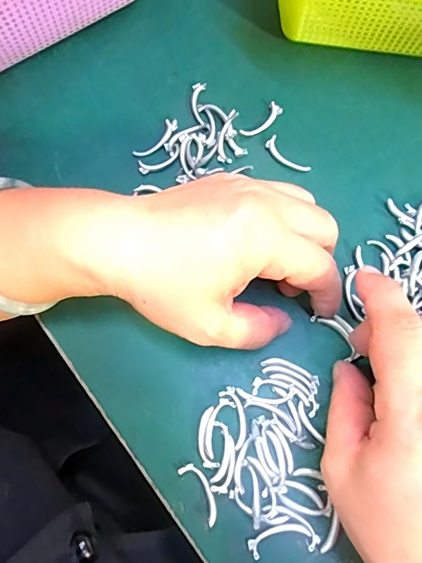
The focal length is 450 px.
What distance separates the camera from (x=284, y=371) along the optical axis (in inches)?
9.32

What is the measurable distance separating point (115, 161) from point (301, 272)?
0.468 feet

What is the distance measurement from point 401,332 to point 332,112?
16.7 cm

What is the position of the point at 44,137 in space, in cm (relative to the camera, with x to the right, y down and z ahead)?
(-10.3, -9.0, 28.0)

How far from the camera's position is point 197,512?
0.728 ft

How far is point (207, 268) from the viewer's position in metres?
0.19

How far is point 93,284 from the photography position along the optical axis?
0.20 meters

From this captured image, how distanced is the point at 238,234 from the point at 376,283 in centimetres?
6.4

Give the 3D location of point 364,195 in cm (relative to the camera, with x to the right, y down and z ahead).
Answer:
(9.1, -5.1, 26.9)

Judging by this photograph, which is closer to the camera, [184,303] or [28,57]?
[184,303]

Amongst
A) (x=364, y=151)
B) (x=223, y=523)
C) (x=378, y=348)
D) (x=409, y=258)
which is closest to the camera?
(x=378, y=348)

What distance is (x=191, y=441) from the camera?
23.0 cm

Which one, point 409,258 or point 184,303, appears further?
point 409,258

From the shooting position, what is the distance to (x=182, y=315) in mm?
201

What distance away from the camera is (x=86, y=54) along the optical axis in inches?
11.56

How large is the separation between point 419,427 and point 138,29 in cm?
29.3

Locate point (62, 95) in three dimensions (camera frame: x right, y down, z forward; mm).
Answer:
(-93, -117, 282)

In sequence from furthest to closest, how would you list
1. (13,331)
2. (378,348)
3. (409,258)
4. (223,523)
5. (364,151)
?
(13,331) > (364,151) > (409,258) > (223,523) > (378,348)

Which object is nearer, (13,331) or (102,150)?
(102,150)

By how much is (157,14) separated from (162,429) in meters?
0.27

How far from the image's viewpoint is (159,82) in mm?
289

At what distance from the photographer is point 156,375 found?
242 mm

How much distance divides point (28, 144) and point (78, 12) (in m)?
0.09
